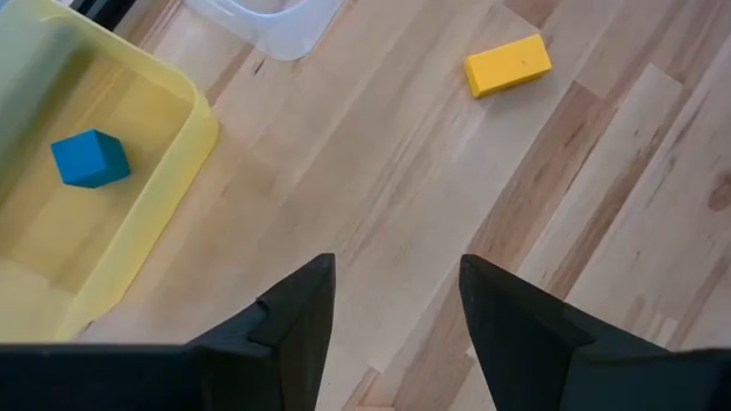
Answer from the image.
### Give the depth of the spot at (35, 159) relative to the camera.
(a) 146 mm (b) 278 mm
b

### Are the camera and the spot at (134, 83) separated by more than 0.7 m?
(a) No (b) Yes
a

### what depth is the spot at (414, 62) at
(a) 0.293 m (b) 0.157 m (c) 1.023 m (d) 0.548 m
a

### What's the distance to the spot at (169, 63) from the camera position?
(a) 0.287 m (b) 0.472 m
a

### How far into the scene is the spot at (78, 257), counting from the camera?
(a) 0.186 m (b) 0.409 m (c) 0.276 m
c

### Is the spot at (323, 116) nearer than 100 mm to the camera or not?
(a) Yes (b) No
b

